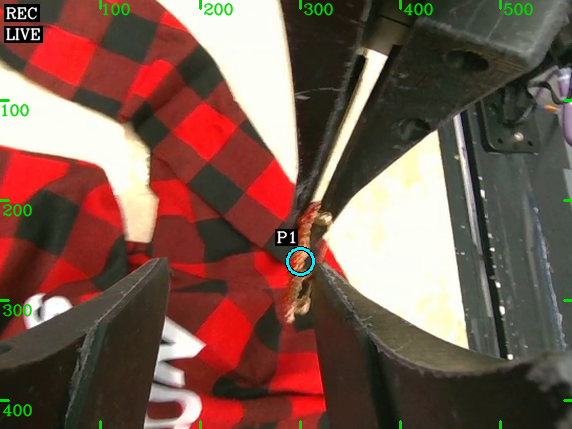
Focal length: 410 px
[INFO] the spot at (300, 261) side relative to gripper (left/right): right
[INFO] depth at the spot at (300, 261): 14.4 cm
